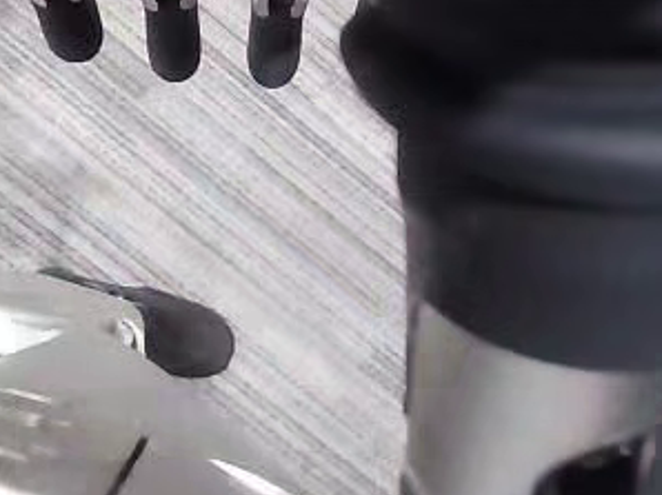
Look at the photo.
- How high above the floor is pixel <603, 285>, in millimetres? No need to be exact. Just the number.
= 528
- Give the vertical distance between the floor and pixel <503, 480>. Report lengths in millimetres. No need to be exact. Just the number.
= 510
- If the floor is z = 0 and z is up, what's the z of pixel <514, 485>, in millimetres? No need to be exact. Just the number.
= 511
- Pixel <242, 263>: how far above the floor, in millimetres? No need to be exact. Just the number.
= 0
